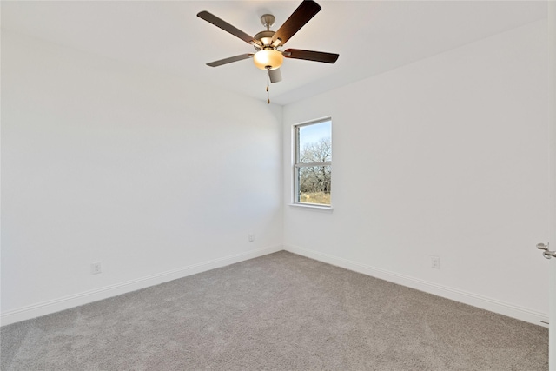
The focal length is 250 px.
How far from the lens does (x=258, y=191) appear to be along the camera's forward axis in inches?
151

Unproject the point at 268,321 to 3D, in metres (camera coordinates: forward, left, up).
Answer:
(2.10, 0.08, -1.12)

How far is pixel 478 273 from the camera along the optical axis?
7.51 feet

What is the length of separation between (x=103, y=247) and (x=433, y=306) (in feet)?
10.4

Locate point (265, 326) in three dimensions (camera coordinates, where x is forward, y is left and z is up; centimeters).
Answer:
(203, 10, -112)

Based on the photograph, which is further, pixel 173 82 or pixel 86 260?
pixel 173 82

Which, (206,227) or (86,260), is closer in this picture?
(86,260)

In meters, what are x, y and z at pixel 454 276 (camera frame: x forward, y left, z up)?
(2.42, -1.68, -0.87)

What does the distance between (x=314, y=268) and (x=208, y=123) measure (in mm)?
2316

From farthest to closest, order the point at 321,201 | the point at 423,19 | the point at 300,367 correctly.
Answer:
the point at 321,201
the point at 423,19
the point at 300,367

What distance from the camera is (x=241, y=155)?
3623 millimetres

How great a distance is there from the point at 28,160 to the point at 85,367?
1.71 metres

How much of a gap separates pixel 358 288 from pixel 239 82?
275cm

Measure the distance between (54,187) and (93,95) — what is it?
0.93 m

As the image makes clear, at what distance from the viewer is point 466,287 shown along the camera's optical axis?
92.4 inches

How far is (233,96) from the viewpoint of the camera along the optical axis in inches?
138

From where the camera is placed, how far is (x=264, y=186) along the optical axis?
3908mm

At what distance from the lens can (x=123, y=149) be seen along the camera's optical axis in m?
2.64

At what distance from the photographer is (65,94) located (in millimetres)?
2312

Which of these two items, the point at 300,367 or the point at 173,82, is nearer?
the point at 300,367

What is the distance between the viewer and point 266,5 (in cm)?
177

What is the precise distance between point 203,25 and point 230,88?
1.37 metres

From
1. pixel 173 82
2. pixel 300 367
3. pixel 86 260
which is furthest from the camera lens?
pixel 173 82
